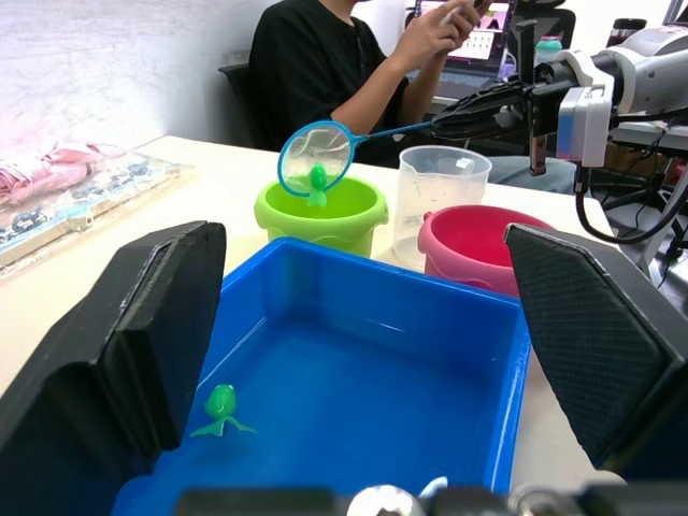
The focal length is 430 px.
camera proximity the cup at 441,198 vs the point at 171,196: cup at 441,198
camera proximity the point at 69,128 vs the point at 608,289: point at 608,289
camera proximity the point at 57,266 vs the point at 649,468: point at 649,468
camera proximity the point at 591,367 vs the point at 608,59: point at 591,367
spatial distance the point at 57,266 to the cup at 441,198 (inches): 15.0
